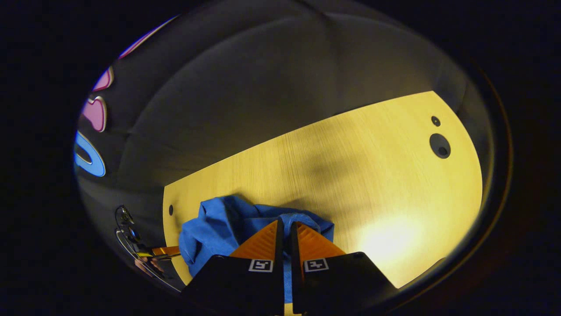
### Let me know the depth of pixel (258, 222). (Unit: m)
~0.198m.

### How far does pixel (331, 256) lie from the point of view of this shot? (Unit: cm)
~6.1cm.

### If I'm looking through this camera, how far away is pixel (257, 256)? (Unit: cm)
~7.0cm.

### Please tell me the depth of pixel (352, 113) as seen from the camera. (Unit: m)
~0.246m.

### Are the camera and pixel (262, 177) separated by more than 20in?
No.

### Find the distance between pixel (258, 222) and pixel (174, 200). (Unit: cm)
~44.9cm.

